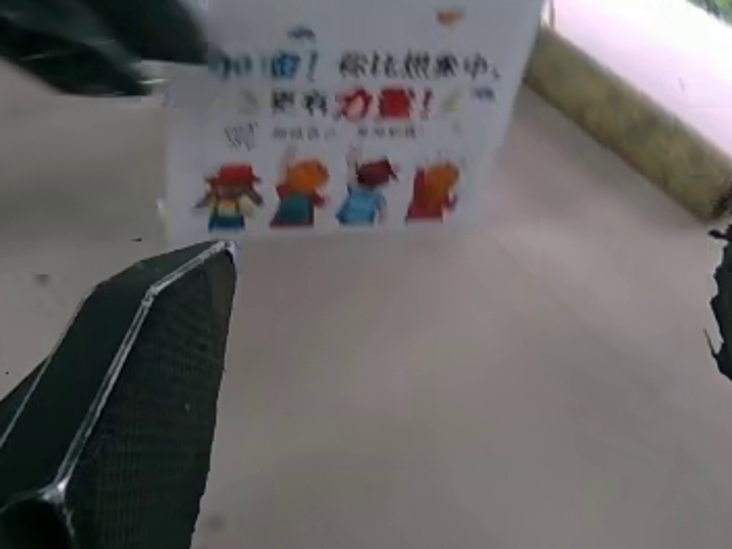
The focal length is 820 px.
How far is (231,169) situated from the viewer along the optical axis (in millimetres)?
405

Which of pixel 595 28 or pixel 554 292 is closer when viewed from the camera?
pixel 554 292

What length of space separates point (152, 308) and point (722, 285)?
0.07 meters

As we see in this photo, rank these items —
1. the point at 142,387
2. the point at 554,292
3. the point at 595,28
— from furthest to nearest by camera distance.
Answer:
the point at 595,28, the point at 554,292, the point at 142,387

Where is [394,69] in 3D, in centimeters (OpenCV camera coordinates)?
(1.4, -10.0, 38.5)

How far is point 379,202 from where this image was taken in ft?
1.44

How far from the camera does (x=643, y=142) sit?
19.64 inches

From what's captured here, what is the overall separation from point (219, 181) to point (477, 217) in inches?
5.75

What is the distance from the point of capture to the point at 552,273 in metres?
0.45

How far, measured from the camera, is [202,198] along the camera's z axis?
412mm

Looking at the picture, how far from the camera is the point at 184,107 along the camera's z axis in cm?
37.7

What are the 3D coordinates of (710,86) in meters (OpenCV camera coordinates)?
(0.260, -0.142, 0.591)

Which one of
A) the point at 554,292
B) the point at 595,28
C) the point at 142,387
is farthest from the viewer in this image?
the point at 595,28

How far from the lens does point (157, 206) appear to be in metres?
0.44

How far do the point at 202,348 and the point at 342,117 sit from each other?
0.32 meters

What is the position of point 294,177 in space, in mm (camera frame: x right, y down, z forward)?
(-36, -51, 415)

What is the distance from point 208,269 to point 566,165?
1.498 ft

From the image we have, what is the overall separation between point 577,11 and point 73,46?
478 mm

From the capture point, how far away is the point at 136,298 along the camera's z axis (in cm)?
7.8

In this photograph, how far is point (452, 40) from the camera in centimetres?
37.9

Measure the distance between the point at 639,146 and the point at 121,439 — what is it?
48.2cm
